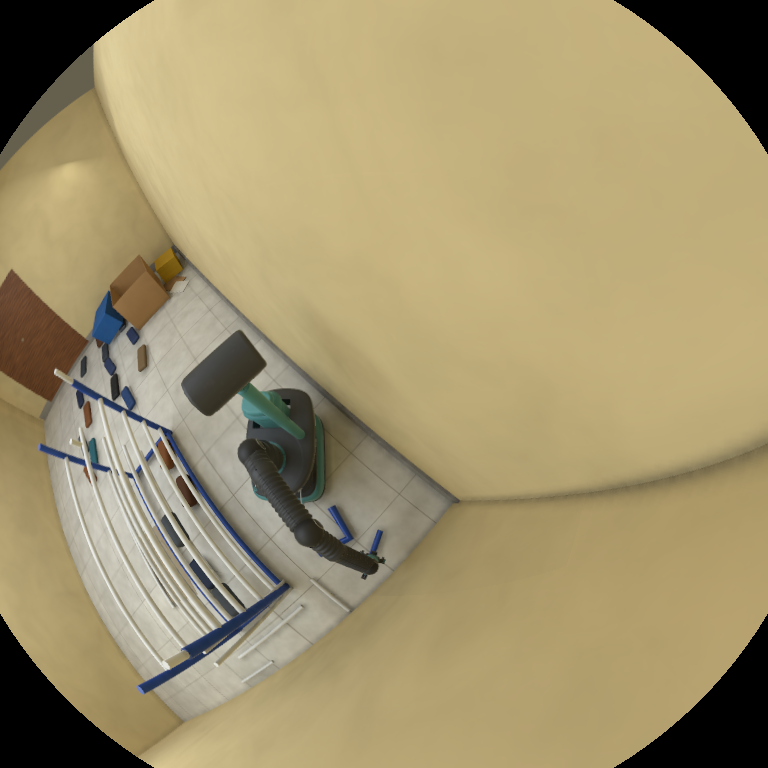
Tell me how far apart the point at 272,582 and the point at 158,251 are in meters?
3.727

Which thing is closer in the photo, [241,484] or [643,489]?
[643,489]

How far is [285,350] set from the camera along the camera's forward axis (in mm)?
1536

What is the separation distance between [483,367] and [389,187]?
0.866 ft

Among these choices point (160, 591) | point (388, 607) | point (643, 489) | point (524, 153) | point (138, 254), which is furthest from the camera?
point (138, 254)

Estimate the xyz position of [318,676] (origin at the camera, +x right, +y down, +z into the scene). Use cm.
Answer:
(-24.4, 108.8, 55.2)

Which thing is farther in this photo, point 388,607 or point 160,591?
point 160,591

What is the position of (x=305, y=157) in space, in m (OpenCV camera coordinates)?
(-0.103, -0.298, 0.256)

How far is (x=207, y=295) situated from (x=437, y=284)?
2.592m

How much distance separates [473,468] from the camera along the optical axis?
0.732 m

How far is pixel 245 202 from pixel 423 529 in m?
1.577

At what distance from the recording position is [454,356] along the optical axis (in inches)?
15.65

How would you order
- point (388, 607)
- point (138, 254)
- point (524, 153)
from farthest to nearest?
point (138, 254)
point (388, 607)
point (524, 153)

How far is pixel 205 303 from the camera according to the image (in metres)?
2.045

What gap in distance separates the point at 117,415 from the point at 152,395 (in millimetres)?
543

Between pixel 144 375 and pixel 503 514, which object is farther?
pixel 144 375

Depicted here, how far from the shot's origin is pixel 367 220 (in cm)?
29.5

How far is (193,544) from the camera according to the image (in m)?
1.121

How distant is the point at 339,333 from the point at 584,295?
0.573 meters

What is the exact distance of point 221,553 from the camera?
0.974 metres

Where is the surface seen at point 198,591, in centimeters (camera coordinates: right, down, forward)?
(-121.9, 136.4, 109.4)

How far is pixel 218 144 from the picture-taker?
320mm

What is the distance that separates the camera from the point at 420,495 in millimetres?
1402
